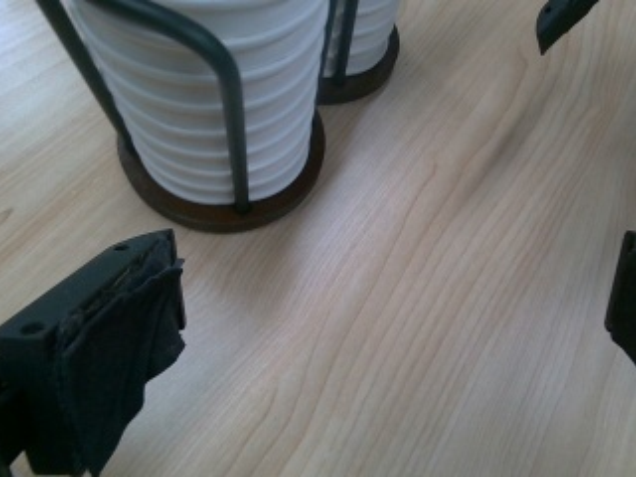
> Estimate how far pixel (307,392) lies from pixel (438,237) in the physical scene. Give it in cm. A rough figure will do. Answer in JSON.
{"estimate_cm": 11}
> How far back is pixel (438,237) relative to pixel (307,392), as seen by the camera, in cm? A rough figure will do. Answer in JSON.
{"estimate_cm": 4}
> Which sits in front relative to the camera, pixel (446,193) or pixel (207,454)? Answer in JSON.
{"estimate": "pixel (207,454)"}
